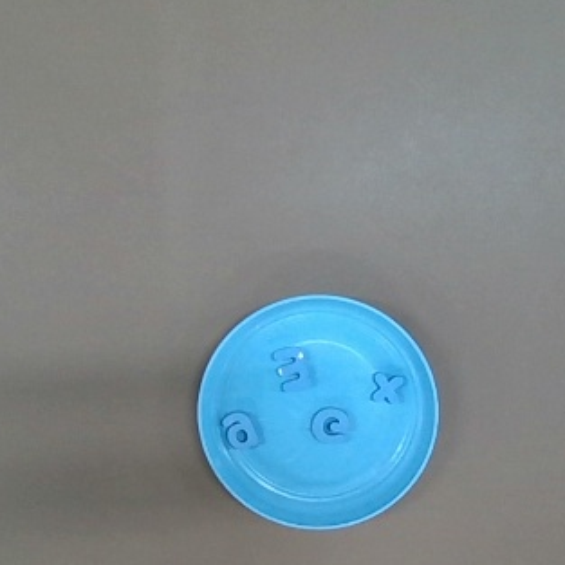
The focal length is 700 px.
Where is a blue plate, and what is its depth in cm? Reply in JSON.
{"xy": [318, 390], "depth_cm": 59.1}
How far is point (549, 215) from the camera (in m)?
0.56
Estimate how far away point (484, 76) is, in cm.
54.8
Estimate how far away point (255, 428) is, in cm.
59.6
